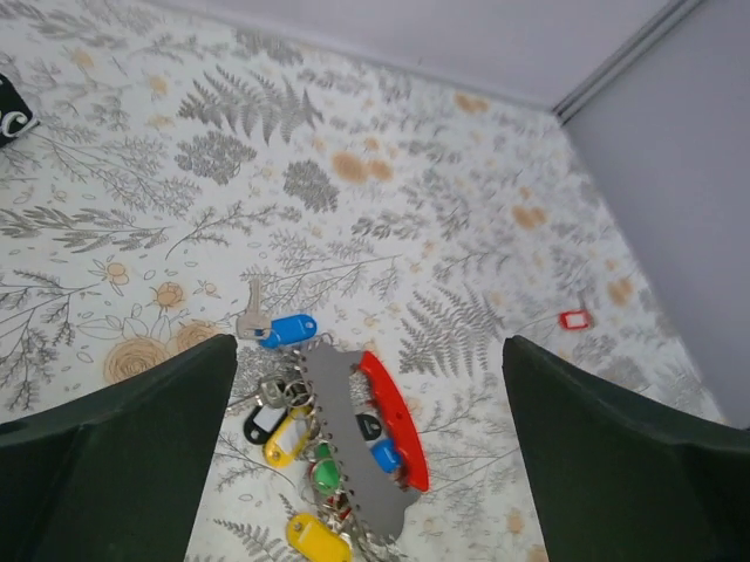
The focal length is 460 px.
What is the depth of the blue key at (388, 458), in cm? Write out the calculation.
Real size ≈ 2.2 cm
Edges: (380, 443), (395, 469)
Size in the image = sqrt((395 - 380)^2 + (469 - 443)^2) = 30 px
Depth = focal length * real size / size in the image = 460 * 2.2 / 30 = 33.7 cm
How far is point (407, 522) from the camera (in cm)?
33.4
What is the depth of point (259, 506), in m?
0.290
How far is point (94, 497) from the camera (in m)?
0.076
